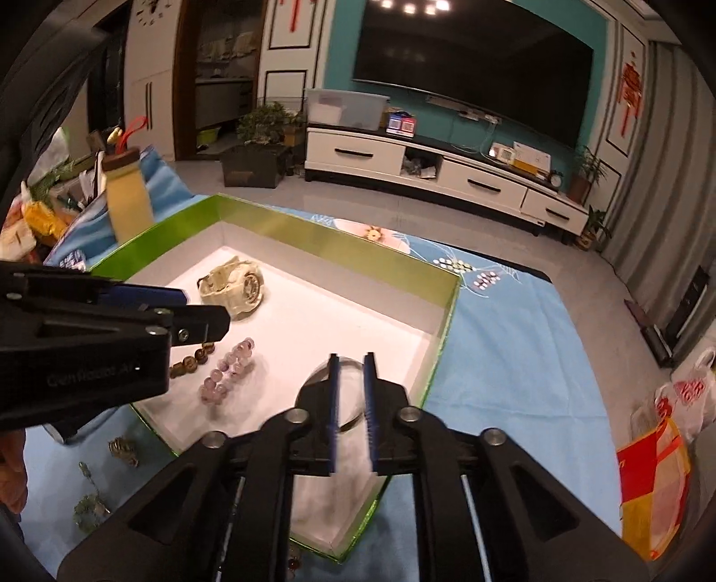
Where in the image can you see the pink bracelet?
[228,369]

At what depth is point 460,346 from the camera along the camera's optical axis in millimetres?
249

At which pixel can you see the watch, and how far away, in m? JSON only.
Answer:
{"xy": [235, 286], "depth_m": 0.218}

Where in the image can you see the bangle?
(320, 378)

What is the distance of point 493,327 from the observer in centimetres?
27.3

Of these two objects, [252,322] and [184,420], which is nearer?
[184,420]

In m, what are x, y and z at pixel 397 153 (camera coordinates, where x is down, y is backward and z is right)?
(-0.816, -1.480, 0.259)

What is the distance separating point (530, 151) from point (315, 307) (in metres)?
2.069

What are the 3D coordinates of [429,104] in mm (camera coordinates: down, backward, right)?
(-1259, -1504, 510)

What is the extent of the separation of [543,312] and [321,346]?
0.954 ft

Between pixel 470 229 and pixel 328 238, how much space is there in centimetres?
149.8

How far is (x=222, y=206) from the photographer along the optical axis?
0.920ft

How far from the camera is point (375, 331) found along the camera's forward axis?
24.8 cm

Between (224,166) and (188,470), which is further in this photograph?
(224,166)

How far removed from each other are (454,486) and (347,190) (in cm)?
176.8

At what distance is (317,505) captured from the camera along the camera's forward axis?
131 mm

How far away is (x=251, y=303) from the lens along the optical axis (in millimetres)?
237

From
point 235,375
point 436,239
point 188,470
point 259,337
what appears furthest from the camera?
point 436,239

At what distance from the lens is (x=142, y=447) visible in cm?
13.1

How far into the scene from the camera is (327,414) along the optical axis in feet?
0.273
